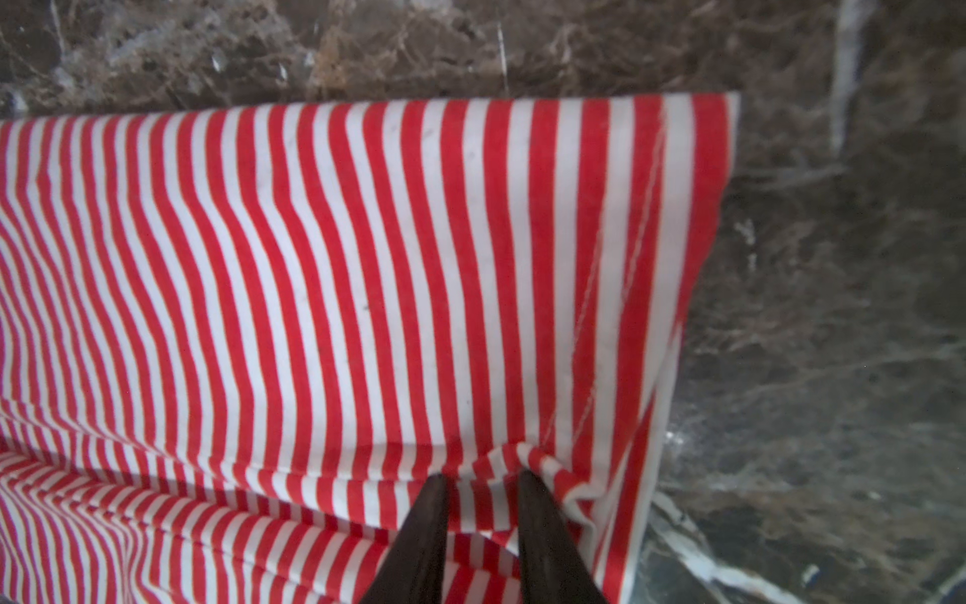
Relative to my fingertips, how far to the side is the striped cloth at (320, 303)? Left 0.045 m
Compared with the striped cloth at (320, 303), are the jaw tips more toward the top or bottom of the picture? Bottom
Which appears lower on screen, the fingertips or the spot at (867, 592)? The spot at (867, 592)
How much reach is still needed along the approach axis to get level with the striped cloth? ~0.024 m
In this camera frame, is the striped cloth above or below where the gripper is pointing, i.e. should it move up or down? Up
